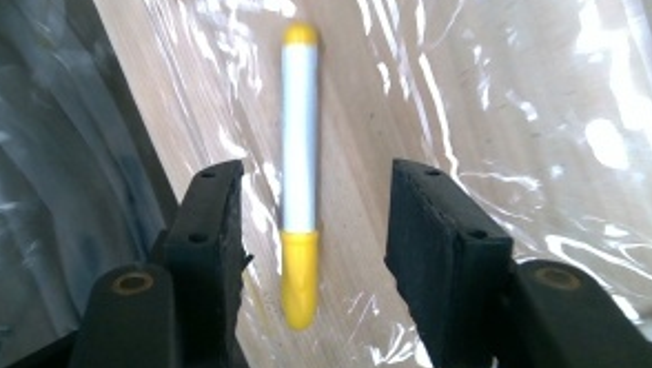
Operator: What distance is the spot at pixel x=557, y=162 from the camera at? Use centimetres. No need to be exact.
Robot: The distance from the camera to the spot at pixel x=557, y=162 is 22 centimetres.
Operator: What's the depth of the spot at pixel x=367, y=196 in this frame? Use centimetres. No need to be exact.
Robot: The spot at pixel x=367, y=196 sits 22 centimetres from the camera.
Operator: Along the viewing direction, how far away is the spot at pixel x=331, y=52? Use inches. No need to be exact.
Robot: The range from the camera to the spot at pixel x=331, y=52 is 8 inches.
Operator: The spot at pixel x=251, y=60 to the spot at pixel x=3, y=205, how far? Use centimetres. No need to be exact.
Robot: The spot at pixel x=3, y=205 lies at a distance from the spot at pixel x=251, y=60 of about 15 centimetres.
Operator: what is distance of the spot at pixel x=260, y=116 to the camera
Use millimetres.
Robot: In this image, the depth of the spot at pixel x=260, y=116 is roughly 218 millimetres.
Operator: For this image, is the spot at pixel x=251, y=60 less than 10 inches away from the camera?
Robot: yep
